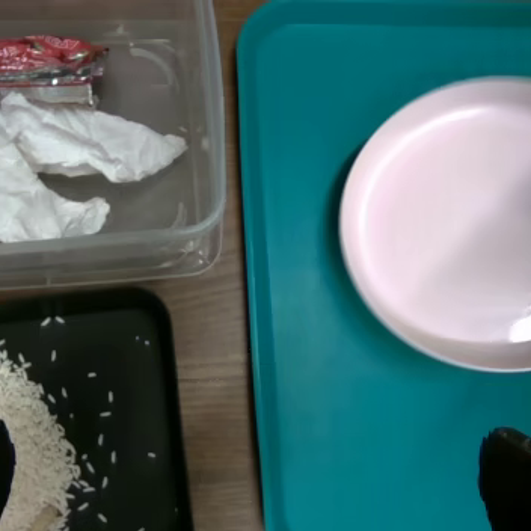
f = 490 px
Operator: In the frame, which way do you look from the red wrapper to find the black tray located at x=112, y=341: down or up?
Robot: Down.
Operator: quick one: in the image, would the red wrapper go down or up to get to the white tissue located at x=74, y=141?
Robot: Down.
